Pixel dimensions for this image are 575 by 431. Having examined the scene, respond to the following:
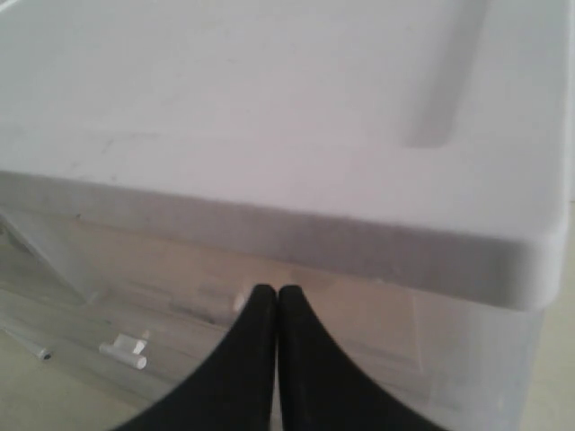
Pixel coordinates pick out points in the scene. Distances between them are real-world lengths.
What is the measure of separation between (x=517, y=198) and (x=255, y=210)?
4.7cm

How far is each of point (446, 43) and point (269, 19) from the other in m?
0.073

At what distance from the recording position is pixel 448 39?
0.378 feet

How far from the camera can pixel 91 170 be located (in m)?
0.115

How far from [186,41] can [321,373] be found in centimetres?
13.9

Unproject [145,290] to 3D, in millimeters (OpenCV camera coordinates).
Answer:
(-55, 37, 176)

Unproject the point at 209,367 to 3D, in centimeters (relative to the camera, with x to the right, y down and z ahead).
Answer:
(-1.3, 2.9, 7.6)

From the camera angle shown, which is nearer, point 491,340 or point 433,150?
point 433,150

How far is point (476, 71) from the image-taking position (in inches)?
3.86

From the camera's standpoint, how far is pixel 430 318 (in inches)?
4.24

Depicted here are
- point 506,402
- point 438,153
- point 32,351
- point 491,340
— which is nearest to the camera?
point 438,153

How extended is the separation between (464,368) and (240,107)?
92mm

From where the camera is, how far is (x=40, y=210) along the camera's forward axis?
13.6 cm

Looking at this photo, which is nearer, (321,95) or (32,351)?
(321,95)

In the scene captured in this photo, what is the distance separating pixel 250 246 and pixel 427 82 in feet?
0.187

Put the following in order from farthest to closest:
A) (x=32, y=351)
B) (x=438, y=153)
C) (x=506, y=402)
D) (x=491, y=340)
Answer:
(x=32, y=351) > (x=506, y=402) > (x=491, y=340) > (x=438, y=153)

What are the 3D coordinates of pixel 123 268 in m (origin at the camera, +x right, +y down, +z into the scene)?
(-0.062, 0.027, 0.171)

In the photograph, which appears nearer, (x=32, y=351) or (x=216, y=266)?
(x=216, y=266)

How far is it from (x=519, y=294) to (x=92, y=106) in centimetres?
14.1

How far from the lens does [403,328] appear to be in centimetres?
11.8

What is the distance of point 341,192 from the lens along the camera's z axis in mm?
82

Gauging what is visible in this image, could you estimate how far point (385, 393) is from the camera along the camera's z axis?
7.0 centimetres

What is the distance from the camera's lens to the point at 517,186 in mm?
72
